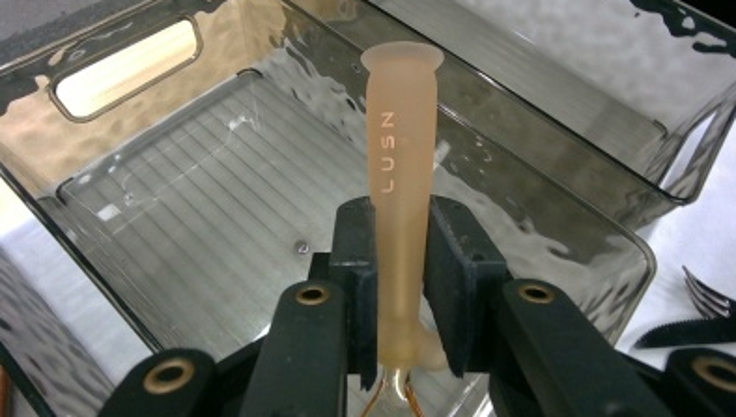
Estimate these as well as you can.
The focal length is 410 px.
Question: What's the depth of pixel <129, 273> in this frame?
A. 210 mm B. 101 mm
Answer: A.

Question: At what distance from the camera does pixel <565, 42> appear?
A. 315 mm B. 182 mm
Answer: A.

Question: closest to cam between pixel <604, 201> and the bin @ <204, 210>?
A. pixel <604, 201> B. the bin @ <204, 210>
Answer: A.

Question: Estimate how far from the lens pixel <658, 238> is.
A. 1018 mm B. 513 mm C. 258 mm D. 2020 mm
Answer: C.

